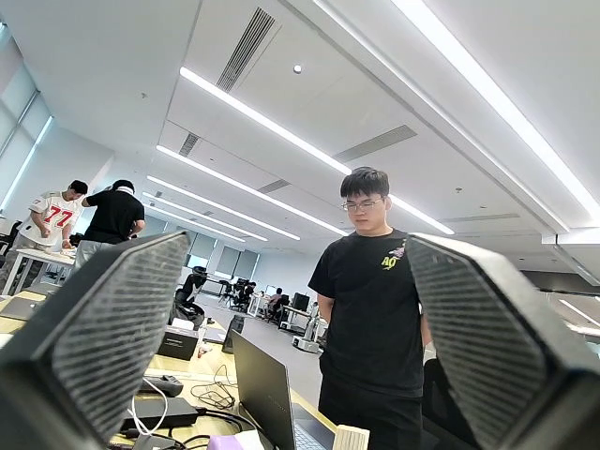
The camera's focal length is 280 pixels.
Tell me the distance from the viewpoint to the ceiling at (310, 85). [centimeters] 236.1 cm
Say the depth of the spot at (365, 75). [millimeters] 2139 mm
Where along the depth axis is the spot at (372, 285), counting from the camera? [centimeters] 109.0 cm
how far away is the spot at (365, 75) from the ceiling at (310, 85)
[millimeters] 459 mm
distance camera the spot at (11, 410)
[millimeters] 44 mm
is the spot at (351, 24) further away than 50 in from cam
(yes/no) Yes
